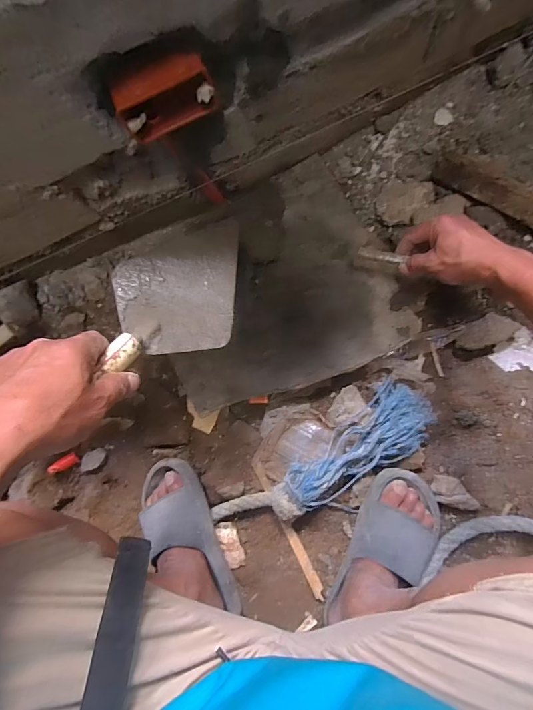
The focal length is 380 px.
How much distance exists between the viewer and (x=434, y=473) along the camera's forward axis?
1.993 ft

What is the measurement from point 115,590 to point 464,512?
0.518 metres

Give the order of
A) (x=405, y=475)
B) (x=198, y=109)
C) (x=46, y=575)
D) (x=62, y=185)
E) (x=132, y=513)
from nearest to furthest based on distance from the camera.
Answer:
(x=46, y=575) → (x=198, y=109) → (x=62, y=185) → (x=405, y=475) → (x=132, y=513)

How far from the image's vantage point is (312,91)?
1.662 ft

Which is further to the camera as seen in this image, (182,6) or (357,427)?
(357,427)

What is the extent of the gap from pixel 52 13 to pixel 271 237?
0.390 meters

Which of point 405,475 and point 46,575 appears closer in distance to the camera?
point 46,575

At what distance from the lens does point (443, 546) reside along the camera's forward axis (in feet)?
1.938

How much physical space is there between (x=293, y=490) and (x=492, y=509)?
0.313m

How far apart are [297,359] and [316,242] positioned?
20.0 centimetres

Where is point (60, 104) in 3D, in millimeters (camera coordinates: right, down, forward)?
(-207, -252, 384)

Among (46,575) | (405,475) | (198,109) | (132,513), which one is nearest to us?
(46,575)

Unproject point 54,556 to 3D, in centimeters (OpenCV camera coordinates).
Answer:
(-17.8, 16.9, 32.0)

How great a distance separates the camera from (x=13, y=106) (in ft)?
1.208

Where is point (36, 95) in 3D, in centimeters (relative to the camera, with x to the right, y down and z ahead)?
(-22.1, -24.9, 36.7)

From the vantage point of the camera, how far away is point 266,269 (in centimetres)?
63.3

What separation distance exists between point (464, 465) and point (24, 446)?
60.3 cm

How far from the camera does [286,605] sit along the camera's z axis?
628mm

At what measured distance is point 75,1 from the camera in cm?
30.3

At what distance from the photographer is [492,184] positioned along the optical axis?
591 millimetres

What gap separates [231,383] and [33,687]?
42.3cm

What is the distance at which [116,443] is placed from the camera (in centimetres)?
69.9

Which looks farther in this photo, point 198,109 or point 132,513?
point 132,513
